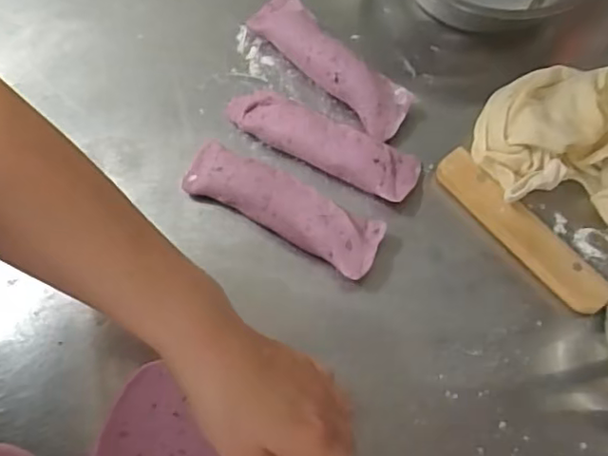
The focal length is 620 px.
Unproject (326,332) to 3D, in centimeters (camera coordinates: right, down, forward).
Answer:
(1.6, 7.4, 43.6)

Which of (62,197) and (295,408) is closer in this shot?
(62,197)

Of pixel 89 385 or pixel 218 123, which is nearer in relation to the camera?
pixel 89 385

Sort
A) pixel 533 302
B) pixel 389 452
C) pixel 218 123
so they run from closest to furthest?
pixel 389 452 → pixel 533 302 → pixel 218 123

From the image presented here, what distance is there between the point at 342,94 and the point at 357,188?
0.258ft

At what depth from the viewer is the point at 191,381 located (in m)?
0.32

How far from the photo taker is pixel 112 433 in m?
0.40

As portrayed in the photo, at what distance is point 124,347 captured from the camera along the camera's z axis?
42.2cm

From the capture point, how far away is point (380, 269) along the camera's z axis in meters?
0.47

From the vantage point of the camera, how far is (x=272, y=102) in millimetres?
482

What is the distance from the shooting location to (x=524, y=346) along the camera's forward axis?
0.44 meters

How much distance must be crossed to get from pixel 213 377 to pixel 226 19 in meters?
0.34

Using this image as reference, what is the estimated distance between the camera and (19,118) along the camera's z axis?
0.900ft

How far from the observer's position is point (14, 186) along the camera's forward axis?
0.27 m

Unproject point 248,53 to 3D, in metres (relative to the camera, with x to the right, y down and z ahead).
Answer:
(-0.047, -0.147, 0.520)

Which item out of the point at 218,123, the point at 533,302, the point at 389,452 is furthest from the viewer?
the point at 218,123

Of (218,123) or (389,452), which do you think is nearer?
(389,452)

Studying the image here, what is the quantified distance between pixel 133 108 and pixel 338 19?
19.9 cm

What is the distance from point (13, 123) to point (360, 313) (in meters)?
0.27

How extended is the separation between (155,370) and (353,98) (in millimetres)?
253

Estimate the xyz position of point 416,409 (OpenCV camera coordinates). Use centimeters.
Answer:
(7.5, 12.2, 41.7)

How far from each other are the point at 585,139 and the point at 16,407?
0.44 metres

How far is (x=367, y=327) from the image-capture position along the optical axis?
1.446ft
